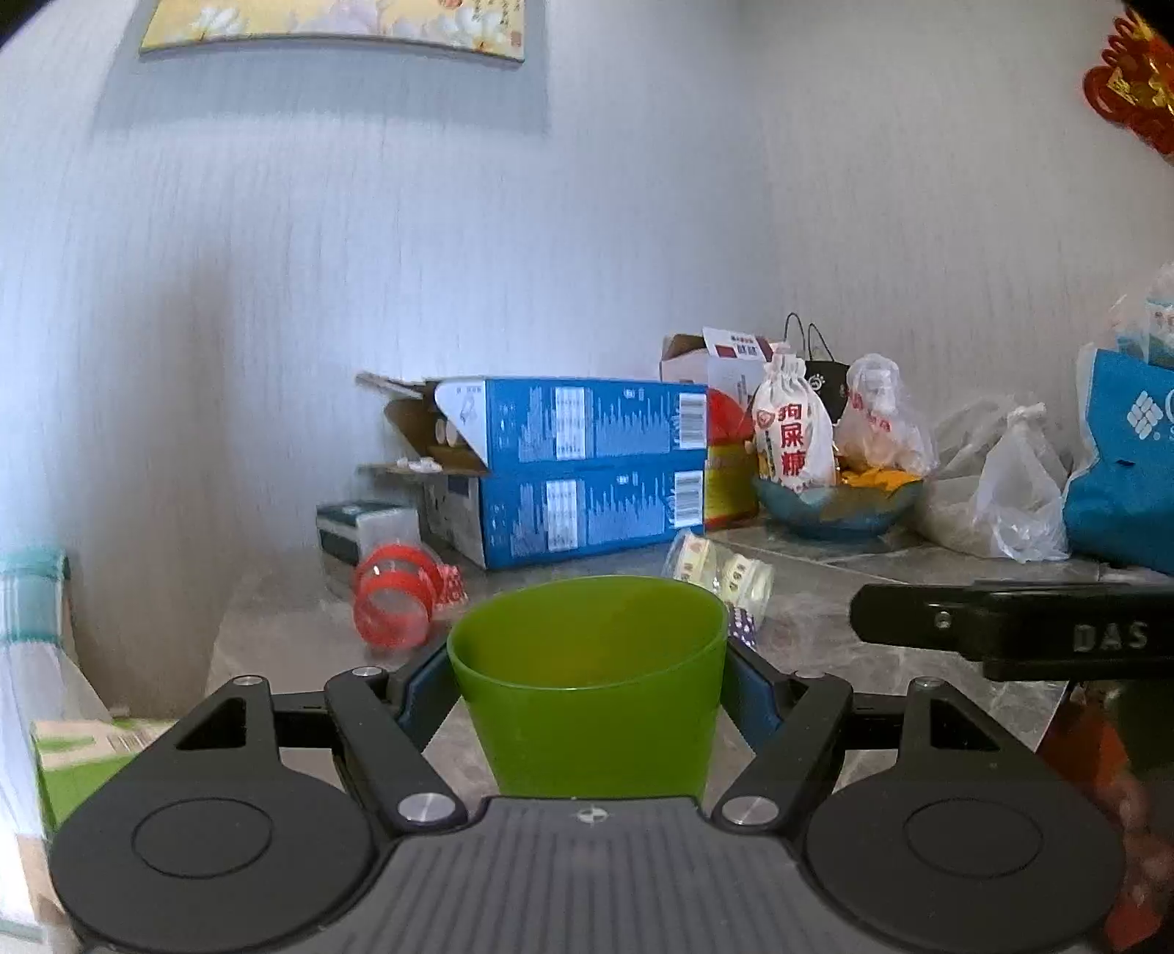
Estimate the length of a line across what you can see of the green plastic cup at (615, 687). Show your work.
Physical size ≈ 6.2 cm
Edges: (459, 686), (719, 688)
Size in pixels = √((719 − 459)² + (688 − 686)²) = 260 px
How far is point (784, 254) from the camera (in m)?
1.105
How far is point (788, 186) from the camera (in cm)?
105.1
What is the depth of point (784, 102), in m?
0.987
